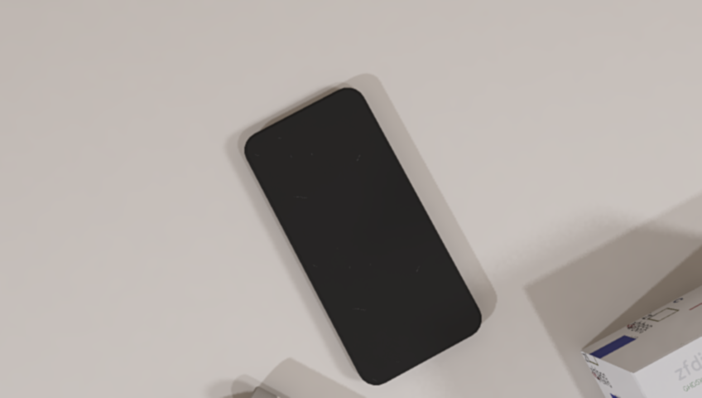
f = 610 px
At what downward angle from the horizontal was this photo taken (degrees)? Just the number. 85
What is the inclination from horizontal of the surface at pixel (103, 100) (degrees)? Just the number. 0
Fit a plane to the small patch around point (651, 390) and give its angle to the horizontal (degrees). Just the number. 0
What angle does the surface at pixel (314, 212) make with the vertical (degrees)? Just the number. 90
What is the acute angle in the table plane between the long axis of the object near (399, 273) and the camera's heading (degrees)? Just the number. 28
